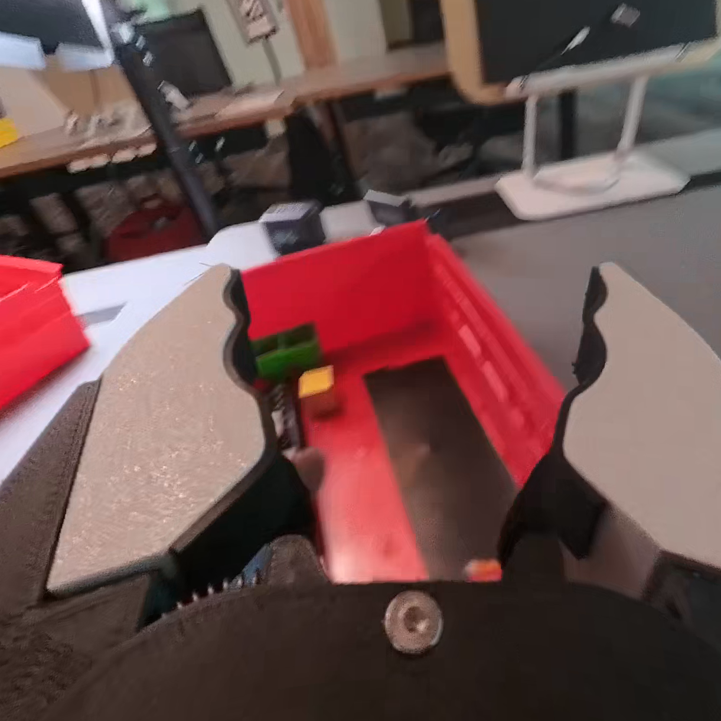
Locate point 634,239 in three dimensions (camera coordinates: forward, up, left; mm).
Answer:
(488, 139, -310)

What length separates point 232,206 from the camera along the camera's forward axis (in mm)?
2793

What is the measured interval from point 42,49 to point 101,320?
0.319m

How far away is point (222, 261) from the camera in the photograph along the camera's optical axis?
69.3cm

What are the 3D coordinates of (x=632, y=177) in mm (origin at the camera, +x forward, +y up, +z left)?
(592, 258, -381)

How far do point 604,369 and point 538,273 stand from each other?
43.8 centimetres

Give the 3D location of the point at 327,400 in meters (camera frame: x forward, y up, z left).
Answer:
(0.395, -0.027, 0.023)

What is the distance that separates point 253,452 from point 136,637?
26 mm

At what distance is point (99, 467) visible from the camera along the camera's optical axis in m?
0.078

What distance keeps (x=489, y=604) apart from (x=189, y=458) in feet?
0.156

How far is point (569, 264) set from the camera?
0.480 metres

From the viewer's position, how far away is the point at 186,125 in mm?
1670

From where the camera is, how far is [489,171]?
2.199m

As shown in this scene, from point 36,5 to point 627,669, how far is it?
2.242 ft

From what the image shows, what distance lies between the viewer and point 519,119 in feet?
6.061

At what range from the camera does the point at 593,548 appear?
2.75 inches

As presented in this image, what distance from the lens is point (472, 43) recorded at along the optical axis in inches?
19.61

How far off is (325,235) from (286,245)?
0.176ft
